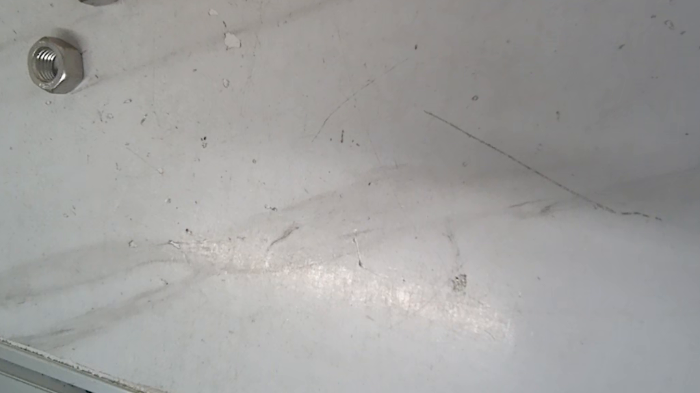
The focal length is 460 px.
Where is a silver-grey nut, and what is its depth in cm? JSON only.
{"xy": [55, 61], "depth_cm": 24.2}
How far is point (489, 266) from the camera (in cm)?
19.8
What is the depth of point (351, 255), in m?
0.215
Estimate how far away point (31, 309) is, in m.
0.274
